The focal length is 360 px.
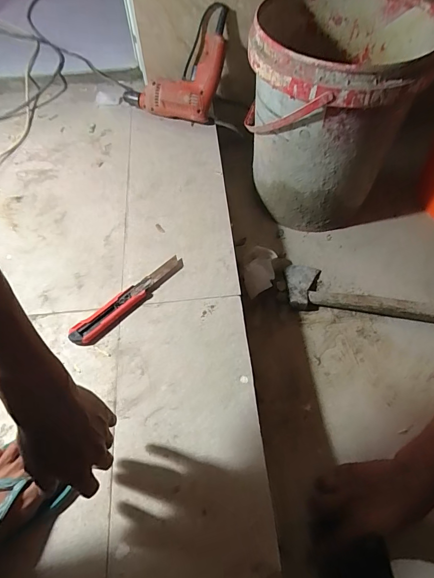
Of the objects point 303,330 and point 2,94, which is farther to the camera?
point 2,94

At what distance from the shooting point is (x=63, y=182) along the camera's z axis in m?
0.758

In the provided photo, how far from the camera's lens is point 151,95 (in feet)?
2.817

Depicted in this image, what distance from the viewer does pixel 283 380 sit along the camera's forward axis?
0.639 meters

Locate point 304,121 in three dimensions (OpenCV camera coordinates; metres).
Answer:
(0.149, -0.286, 0.611)

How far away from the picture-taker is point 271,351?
0.678 m

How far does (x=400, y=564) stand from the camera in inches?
19.48

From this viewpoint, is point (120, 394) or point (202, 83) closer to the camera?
point (120, 394)

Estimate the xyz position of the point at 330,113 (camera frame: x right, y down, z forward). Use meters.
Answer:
(0.186, -0.288, 0.585)

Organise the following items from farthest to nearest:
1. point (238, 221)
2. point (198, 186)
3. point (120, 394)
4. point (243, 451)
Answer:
1. point (238, 221)
2. point (198, 186)
3. point (120, 394)
4. point (243, 451)

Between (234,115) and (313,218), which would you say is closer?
(313,218)

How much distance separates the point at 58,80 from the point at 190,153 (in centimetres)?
46.3

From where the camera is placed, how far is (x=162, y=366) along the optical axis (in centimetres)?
53.4

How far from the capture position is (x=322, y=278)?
0.763m

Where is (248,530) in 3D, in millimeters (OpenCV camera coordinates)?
(37, 281, 417)

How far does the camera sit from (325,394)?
2.066 feet

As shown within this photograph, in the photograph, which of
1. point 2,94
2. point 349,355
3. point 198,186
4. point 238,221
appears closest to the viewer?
point 349,355

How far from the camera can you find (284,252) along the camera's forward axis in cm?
80.7

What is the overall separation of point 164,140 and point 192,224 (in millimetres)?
270

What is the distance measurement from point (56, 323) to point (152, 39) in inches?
26.57

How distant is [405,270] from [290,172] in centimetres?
33.3

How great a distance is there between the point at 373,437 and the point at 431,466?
0.169 metres

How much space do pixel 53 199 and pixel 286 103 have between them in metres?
0.486
